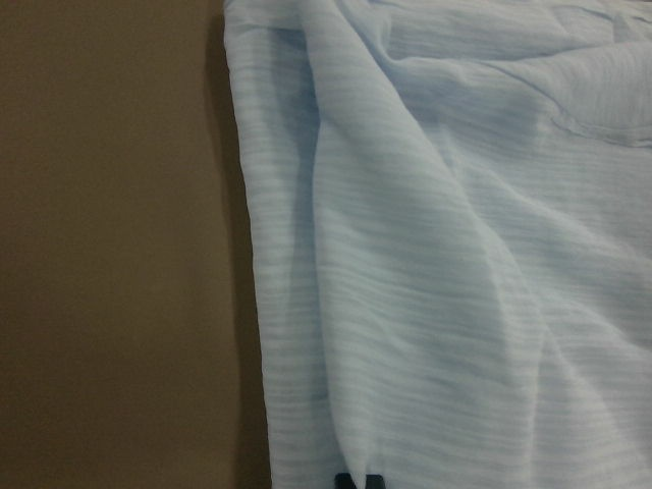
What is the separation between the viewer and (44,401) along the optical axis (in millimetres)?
164

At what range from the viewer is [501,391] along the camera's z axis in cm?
16.9

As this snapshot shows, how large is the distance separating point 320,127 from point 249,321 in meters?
0.083

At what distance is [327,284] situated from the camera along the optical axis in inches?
6.80

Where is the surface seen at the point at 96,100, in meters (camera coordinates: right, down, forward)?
(-0.090, -0.058, 0.186)

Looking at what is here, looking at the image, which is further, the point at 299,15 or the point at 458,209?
the point at 299,15

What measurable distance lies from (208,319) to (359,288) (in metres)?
0.061

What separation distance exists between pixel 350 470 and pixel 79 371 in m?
0.101

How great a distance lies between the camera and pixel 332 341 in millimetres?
167

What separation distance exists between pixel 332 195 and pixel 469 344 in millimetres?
75

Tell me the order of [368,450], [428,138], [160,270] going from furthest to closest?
[428,138] → [160,270] → [368,450]

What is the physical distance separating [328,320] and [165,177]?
87mm

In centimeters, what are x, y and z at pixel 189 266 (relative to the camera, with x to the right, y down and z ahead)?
(-5.4, 0.7, 18.6)

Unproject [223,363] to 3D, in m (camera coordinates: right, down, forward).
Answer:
(-0.040, 0.045, 0.184)

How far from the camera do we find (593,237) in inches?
9.39

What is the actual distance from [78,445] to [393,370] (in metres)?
0.113

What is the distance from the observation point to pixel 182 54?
20.0 cm

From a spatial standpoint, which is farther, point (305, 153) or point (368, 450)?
point (305, 153)

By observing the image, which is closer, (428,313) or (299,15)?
(428,313)

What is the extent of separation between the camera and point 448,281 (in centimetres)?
17.4

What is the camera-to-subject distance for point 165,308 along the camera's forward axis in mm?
181

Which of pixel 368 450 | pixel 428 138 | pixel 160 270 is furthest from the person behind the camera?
pixel 428 138

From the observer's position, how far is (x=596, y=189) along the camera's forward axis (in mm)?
251
